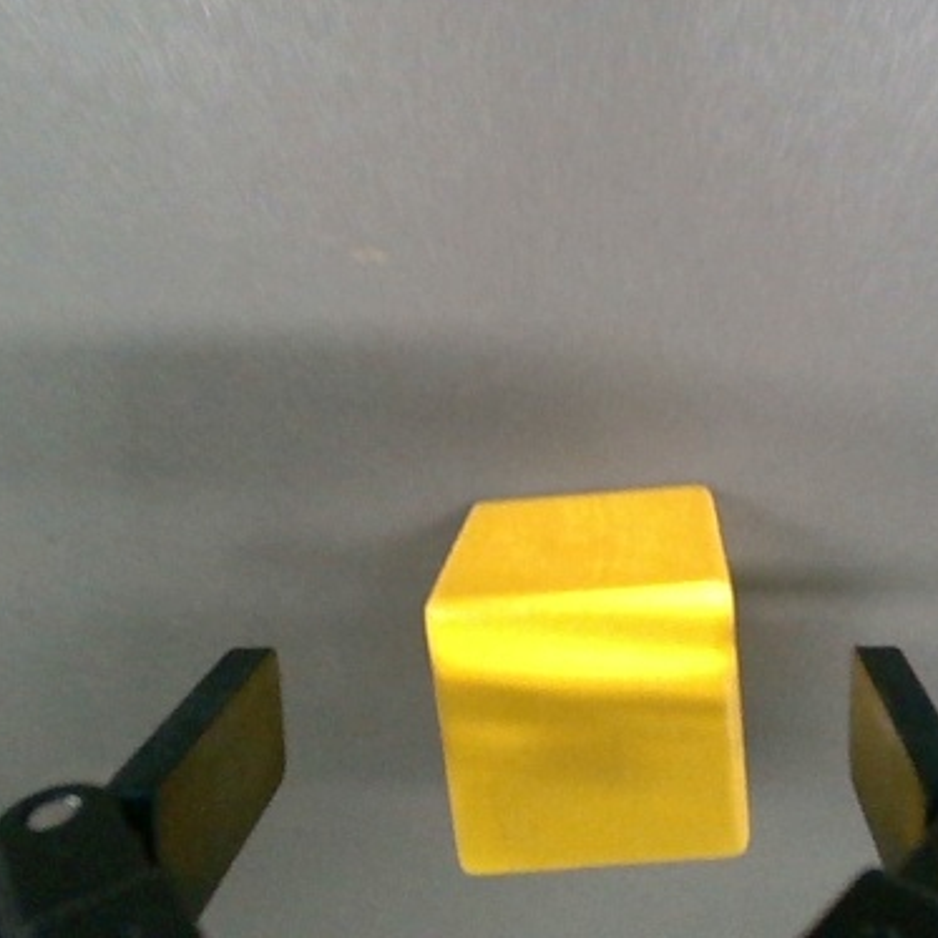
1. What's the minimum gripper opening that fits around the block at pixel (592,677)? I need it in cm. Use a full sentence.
Side to side, the width of the block at pixel (592,677) is about 4.7 centimeters.
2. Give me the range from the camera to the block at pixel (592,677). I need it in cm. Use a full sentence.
The range from the camera to the block at pixel (592,677) is 15.0 centimeters.
